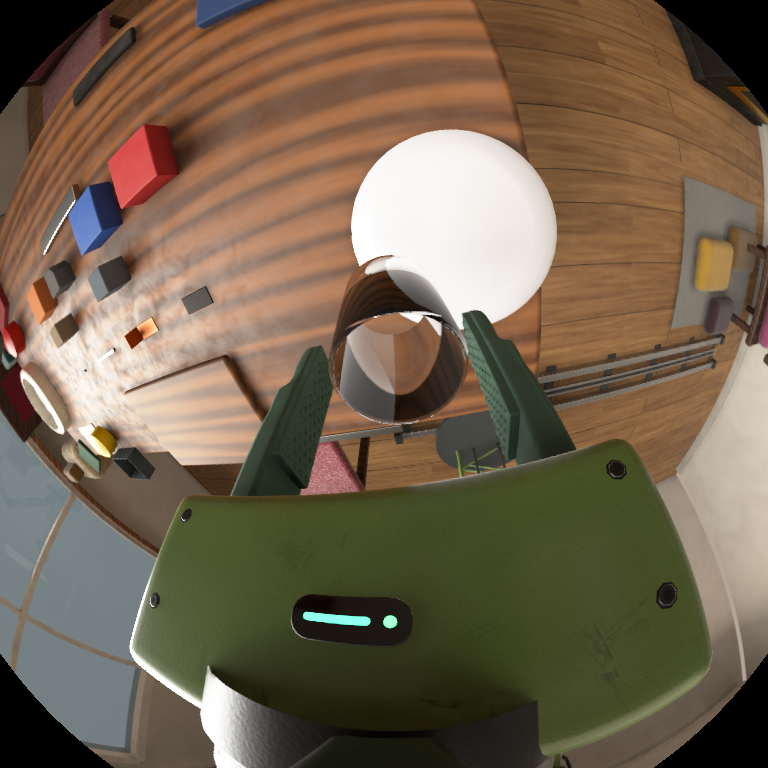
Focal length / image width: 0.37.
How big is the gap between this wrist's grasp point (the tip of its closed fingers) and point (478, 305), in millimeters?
239

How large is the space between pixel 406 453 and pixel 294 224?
155.2 cm

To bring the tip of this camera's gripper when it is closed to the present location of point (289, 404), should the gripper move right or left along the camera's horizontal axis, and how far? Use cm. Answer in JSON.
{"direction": "left", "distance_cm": 4.2}

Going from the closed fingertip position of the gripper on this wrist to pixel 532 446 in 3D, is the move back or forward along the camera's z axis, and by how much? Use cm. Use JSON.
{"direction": "back", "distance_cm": 8.1}

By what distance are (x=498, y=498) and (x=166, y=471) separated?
105.81 inches

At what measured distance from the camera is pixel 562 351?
121.8cm

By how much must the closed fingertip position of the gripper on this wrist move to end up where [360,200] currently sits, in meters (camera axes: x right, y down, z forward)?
(-0.032, -0.185, 0.128)

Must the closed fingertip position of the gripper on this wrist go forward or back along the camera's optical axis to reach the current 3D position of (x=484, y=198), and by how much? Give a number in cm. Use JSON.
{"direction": "forward", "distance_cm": 11.2}

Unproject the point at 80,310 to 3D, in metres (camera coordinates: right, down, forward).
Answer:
(-0.676, -0.164, 0.350)

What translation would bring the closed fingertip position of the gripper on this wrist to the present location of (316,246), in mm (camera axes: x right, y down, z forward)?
(-90, -149, 172)

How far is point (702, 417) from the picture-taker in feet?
4.876

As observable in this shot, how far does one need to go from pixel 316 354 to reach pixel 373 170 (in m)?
0.253

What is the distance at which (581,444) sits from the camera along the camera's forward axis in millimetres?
1642

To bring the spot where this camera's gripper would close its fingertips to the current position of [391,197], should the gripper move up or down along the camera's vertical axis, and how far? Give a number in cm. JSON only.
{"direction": "up", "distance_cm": 18.3}

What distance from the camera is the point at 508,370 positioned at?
3.30 inches

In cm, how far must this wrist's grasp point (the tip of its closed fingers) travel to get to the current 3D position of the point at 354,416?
35.6

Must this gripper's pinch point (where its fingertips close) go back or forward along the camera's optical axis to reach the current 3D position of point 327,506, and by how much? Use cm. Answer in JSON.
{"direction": "back", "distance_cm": 9.5}

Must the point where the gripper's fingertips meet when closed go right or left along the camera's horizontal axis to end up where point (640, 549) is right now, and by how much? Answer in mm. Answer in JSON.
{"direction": "right", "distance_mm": 33}

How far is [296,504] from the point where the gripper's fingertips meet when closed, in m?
0.107

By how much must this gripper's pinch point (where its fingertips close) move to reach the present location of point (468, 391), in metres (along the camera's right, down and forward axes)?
(0.132, 0.034, 0.301)
